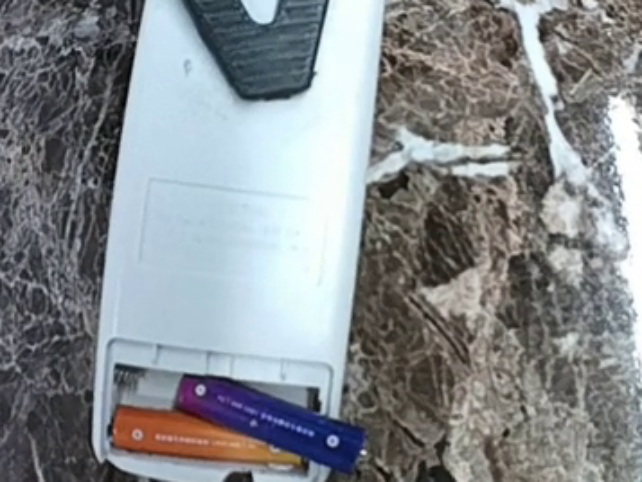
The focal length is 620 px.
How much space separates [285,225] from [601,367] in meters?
0.08

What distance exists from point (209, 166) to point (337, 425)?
5.9cm

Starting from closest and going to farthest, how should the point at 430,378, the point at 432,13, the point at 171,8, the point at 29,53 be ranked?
the point at 171,8 → the point at 430,378 → the point at 432,13 → the point at 29,53

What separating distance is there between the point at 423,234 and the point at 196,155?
6.2 centimetres

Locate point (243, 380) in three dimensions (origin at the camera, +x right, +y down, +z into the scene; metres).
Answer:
(-0.016, 0.030, 0.130)

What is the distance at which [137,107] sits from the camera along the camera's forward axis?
0.12 metres

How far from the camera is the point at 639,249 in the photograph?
144mm

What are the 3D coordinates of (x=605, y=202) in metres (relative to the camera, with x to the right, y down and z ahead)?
(0.074, -0.009, 0.148)

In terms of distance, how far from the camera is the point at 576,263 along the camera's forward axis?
0.480ft

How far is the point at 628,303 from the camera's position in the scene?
0.463 ft

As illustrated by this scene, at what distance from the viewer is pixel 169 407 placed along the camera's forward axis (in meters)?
0.13

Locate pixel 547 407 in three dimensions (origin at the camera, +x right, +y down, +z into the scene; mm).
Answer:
(54, 41, 139)

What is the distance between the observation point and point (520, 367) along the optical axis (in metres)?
0.14

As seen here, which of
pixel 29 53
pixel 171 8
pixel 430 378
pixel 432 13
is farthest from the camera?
pixel 29 53

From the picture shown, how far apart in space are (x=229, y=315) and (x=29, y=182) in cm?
9.9

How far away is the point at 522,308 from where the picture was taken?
146mm

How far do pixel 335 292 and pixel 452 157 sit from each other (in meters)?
0.06

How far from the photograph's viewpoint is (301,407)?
0.13m

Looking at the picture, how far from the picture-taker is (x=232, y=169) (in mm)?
126

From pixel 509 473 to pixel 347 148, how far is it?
86 mm

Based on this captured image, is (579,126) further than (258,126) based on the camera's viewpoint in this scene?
Yes

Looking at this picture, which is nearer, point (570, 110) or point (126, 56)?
point (570, 110)

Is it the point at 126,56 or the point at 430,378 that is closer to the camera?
the point at 430,378
